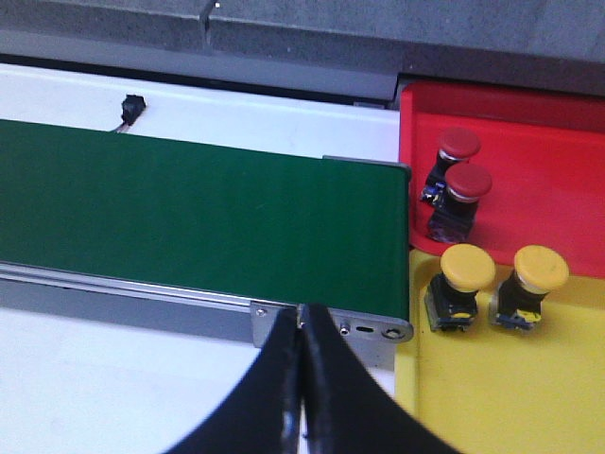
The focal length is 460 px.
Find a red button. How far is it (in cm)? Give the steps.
Location: (458, 142)
Opposite edges: (439, 143), (479, 143)
Apparent span = 479 - 439 = 40 px
Physical span ~ 3.6 cm
Distance from the camera = focal length * physical span / apparent span = 460 * 3.6 / 40 = 41.4 cm
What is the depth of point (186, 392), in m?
0.351
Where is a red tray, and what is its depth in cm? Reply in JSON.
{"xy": [543, 139], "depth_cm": 54.5}
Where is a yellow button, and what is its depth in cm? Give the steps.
Location: (467, 267)
Opposite edges: (456, 244), (478, 288)
Apparent span = sqrt((478 - 456)**2 + (288 - 244)**2) = 49 px
Physical span ~ 3.7 cm
Distance from the camera = focal length * physical span / apparent span = 460 * 3.7 / 49 = 34.7 cm
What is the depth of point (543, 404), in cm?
34.9
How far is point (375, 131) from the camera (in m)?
0.550
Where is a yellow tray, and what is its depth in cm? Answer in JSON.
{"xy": [498, 390], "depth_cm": 35.6}
